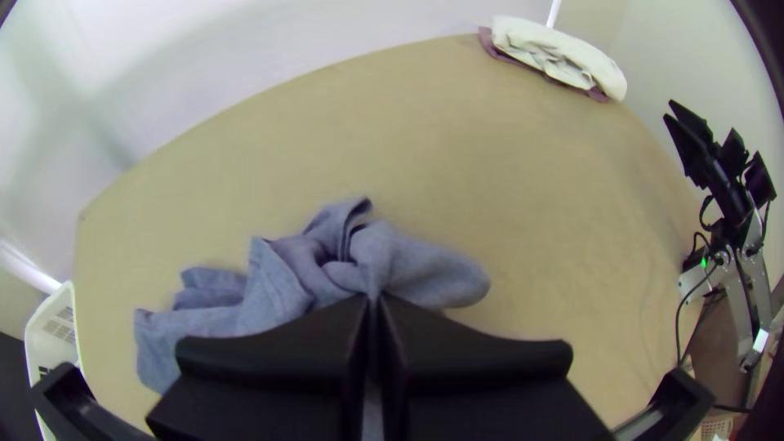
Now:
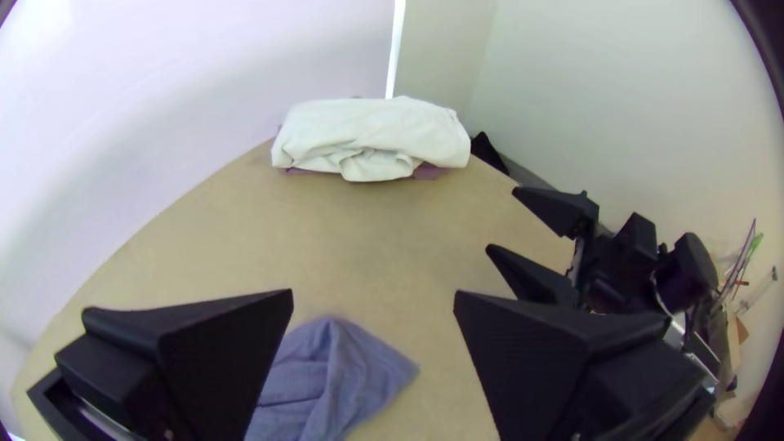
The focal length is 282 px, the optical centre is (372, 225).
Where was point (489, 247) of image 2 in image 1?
[665, 115]
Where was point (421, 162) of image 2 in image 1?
[596, 84]
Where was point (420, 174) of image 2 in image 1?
[592, 94]
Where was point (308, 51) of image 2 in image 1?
out of view
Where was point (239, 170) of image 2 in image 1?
[451, 44]
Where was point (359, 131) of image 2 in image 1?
[560, 43]
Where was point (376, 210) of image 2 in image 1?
[566, 103]
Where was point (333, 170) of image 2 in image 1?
[535, 66]
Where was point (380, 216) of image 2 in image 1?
[569, 107]
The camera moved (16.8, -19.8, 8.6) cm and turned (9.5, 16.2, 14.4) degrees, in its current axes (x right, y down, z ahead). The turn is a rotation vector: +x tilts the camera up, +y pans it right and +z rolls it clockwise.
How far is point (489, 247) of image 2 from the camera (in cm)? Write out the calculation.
Match in image 1: (665, 115)
Lens distortion: too large to triangulate
Estimated depth ≈ 21.3 cm
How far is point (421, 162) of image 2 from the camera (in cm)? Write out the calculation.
Match in image 1: (596, 84)
Lens distortion: too large to triangulate
Estimated depth ≈ 44.6 cm
